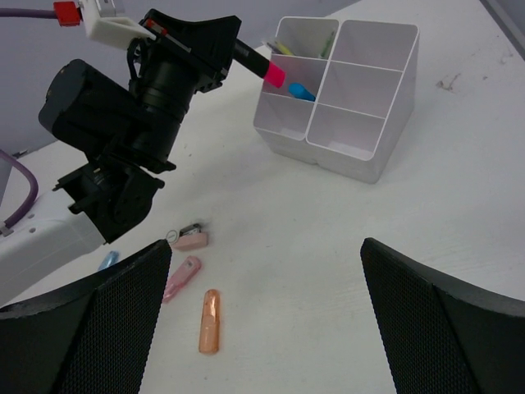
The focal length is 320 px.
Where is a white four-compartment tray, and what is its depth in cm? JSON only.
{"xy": [347, 133], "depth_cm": 43.5}
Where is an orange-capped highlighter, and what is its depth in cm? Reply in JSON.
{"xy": [208, 341], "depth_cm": 43.2}
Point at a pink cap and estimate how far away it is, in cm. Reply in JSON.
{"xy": [276, 75], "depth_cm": 43.2}
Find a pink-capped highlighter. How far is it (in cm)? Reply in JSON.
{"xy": [192, 264], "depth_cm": 49.1}
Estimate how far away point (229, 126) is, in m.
0.60
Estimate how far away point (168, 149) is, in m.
0.34
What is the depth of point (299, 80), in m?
0.47
